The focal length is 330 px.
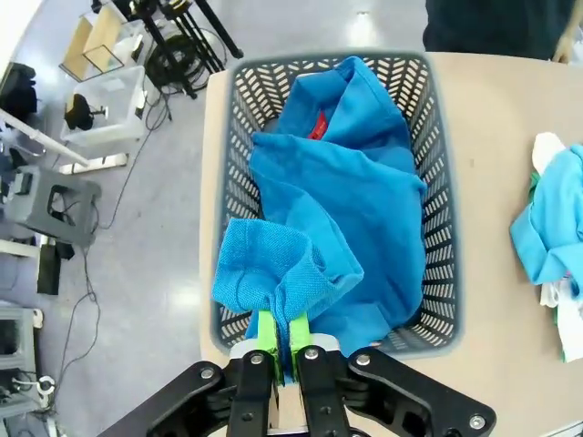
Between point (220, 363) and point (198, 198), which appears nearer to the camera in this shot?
point (220, 363)

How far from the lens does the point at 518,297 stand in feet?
1.144

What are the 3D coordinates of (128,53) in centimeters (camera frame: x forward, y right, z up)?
(154.3, -92.3, 96.0)

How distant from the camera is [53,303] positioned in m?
1.473

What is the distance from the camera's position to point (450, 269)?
0.272 metres

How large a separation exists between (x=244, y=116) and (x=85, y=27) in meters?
1.872

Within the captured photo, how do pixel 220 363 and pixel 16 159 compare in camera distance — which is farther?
pixel 16 159

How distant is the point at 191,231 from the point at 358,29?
4.225 ft

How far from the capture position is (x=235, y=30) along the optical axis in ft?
5.205

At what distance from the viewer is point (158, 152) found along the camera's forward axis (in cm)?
150.7

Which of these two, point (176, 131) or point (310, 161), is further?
point (176, 131)

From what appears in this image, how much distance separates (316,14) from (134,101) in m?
1.054

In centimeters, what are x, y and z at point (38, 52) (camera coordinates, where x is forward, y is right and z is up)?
(203.0, -227.1, 152.6)

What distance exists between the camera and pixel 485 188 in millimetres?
383

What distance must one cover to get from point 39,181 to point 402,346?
4.948 ft

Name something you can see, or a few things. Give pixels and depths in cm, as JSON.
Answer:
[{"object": "basket", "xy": [439, 247], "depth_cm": 30.6}, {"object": "blue shirt", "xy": [355, 201], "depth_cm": 33.9}]

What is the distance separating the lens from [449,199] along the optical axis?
0.906 feet

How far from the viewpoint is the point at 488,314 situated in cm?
35.3
